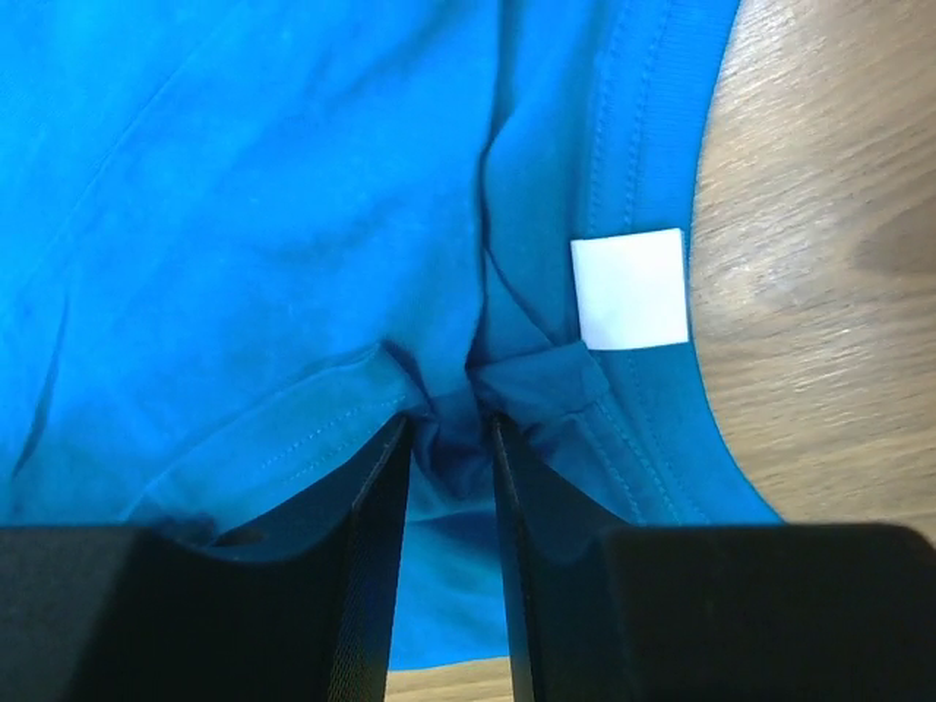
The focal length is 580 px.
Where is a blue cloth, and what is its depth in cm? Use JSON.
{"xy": [290, 218], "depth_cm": 13.5}
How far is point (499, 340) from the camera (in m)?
0.135
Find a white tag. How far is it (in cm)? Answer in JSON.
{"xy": [629, 277], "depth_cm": 12.4}
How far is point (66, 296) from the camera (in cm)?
15.7
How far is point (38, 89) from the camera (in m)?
0.136
